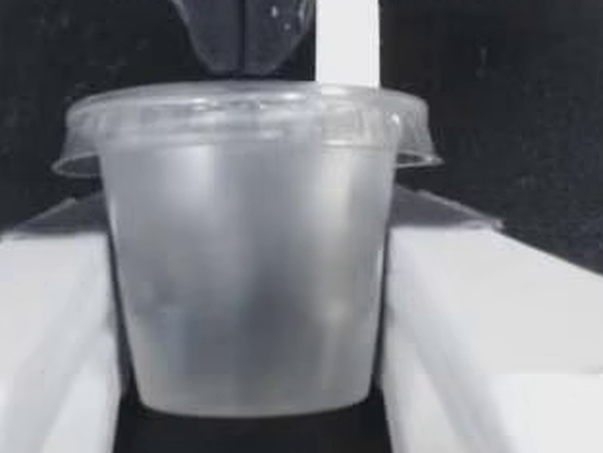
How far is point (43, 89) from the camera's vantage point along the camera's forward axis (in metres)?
0.16

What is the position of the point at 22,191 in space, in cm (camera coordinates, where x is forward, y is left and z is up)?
(16.0, 3.7, 0.5)

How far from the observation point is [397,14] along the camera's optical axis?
0.16 m

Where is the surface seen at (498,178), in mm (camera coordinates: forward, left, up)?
(158, -25, 6)

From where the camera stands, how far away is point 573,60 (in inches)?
6.36

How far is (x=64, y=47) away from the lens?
16.6 cm

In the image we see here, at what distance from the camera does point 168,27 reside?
0.17 meters

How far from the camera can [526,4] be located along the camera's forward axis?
0.536ft

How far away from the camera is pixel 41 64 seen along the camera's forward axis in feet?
0.54

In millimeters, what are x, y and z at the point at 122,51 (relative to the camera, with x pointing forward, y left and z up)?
(164, 24, 24)

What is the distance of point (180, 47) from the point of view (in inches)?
6.46

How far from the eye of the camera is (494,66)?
16.1cm
